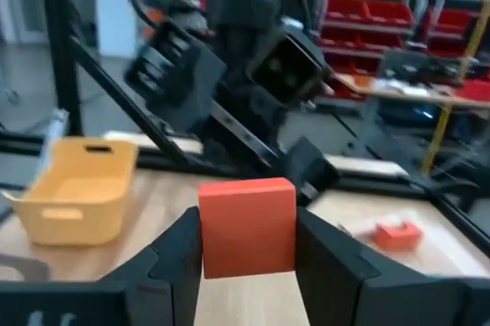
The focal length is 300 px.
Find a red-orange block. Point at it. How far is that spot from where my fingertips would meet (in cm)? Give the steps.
Where the fingertips would meet: pixel (241, 219), depth ≈ 10.9 cm
Red-orange block: pixel (247, 228), depth ≈ 9.2 cm
Ahead = object depth - fingertip depth = 9.2 - 10.9 = -1.7 cm
Right of the fingertips ≈ 0.0 cm
Down from the fingertips ≈ 0.0 cm
Total distance = √(ahead² + right² + down²) = √((-1.7)² + 0.0² + 0.0²) = 1.7 cm
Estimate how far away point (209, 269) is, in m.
0.095
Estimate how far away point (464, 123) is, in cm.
306.2
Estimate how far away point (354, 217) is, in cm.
51.2
